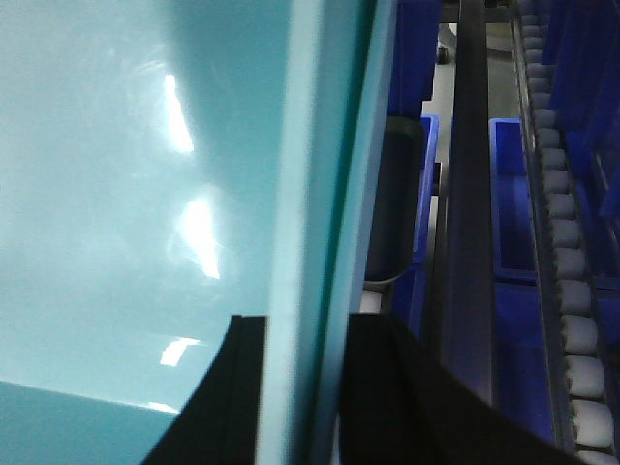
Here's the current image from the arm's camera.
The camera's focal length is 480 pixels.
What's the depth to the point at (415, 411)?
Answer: 7.4 cm
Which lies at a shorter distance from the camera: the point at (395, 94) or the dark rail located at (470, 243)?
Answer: the dark rail located at (470, 243)
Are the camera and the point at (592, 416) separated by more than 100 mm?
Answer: yep
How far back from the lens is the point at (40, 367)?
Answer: 21.7 cm
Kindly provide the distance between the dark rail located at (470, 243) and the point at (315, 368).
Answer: 32.7 cm
